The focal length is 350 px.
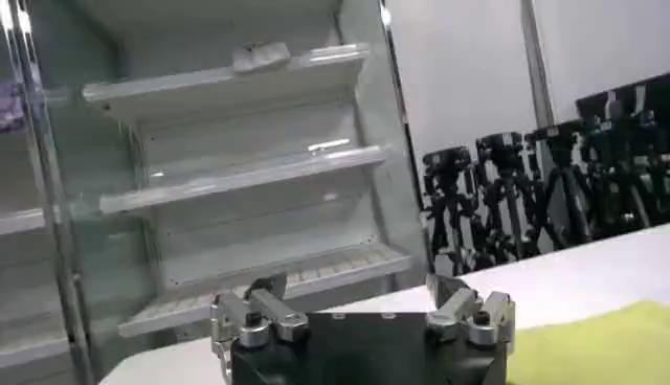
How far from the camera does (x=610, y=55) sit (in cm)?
195.2

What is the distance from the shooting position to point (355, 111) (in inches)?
56.42

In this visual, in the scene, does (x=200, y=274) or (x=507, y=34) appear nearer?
(x=200, y=274)

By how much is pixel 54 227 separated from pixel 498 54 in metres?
2.03

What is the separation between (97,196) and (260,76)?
62.2 cm

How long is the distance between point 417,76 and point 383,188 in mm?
763

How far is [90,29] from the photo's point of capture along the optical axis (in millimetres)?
1195

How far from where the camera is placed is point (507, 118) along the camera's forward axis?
1842 mm

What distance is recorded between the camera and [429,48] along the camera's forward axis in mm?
1757

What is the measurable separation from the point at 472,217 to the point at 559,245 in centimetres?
51.8

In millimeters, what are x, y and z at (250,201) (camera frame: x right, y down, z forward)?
(-346, 18, 1403)

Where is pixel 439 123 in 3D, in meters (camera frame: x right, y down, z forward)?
(0.527, -0.373, 1.765)

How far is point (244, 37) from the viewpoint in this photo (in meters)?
1.42

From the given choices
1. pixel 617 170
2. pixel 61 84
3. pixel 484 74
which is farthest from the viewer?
pixel 484 74

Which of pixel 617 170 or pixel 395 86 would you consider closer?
pixel 395 86

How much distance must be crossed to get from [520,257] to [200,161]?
4.267 ft

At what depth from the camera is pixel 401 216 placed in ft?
3.79

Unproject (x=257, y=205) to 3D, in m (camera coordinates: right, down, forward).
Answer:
(-0.321, 0.035, 1.405)

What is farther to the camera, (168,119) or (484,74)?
(484,74)

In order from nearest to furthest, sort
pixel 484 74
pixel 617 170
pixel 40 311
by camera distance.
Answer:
pixel 40 311 → pixel 617 170 → pixel 484 74

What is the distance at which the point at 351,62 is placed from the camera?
1161 mm

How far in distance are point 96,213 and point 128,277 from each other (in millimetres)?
245

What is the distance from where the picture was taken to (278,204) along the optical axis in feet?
4.65
